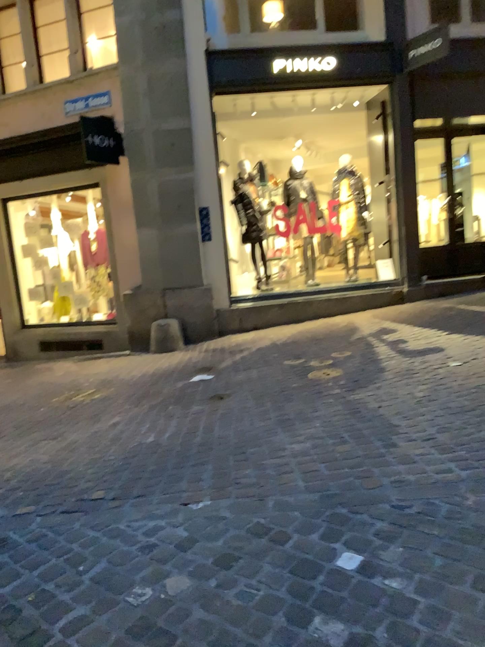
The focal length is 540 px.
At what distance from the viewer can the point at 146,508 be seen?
244cm

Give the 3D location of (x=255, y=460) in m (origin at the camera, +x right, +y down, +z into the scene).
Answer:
(0.07, 0.76, 2.84)

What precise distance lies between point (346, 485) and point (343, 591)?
69 centimetres

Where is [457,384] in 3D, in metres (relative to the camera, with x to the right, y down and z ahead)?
(1.46, 0.46, 3.63)

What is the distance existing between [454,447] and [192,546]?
1.38m

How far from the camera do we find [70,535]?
2.28 meters

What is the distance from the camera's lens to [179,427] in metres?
3.64

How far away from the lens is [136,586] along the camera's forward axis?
1.89 m

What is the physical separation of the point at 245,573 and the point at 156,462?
122 cm

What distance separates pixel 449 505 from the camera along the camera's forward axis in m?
2.11

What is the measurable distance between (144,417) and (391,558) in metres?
2.51

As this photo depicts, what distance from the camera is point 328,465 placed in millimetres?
2629

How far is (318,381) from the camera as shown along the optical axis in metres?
4.27

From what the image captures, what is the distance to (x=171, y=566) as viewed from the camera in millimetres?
1979

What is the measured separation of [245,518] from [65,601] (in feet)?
2.44

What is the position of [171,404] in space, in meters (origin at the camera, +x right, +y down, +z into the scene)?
(-0.56, 0.70, 4.30)

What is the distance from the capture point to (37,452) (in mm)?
3465
